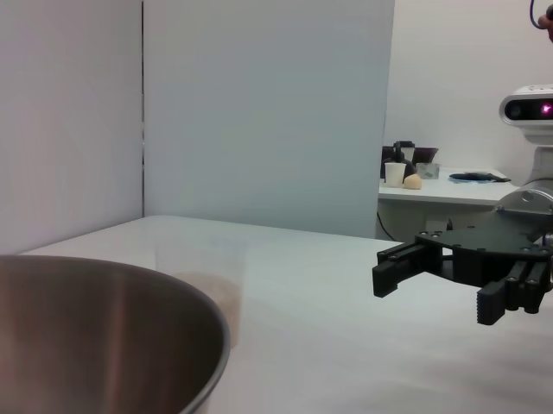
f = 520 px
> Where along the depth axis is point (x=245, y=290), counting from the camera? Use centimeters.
52.8
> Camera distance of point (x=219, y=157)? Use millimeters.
847
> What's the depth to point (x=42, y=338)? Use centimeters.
33.1
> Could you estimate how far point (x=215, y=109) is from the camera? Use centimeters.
83.5
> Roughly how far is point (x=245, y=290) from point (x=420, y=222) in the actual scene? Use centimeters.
114.7
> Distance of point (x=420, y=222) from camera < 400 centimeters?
Yes
